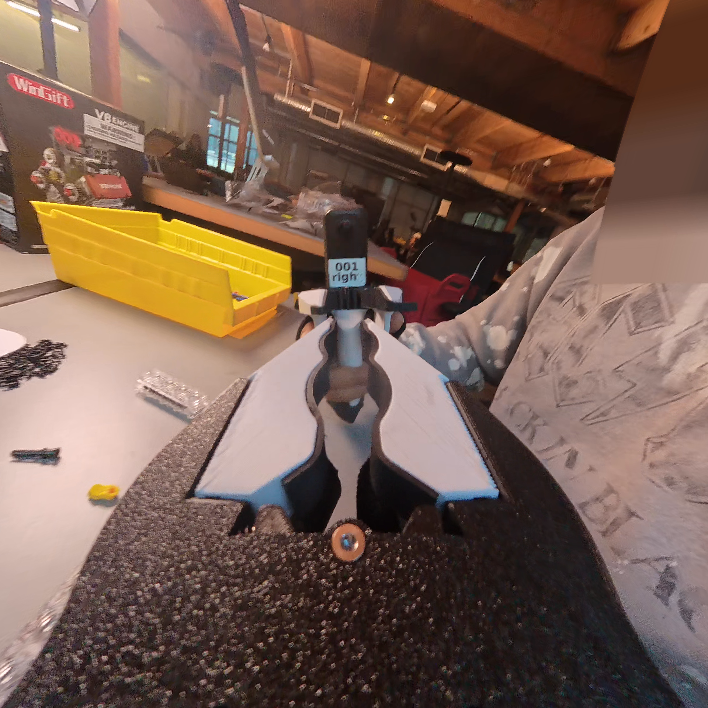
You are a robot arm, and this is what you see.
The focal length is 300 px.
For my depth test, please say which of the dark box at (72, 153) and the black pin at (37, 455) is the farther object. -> the dark box
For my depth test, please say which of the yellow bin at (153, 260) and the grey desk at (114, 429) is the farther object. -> the yellow bin
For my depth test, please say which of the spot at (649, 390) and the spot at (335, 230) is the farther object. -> the spot at (335, 230)
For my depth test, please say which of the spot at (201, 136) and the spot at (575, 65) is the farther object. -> the spot at (201, 136)
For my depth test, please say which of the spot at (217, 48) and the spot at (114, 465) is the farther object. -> the spot at (217, 48)
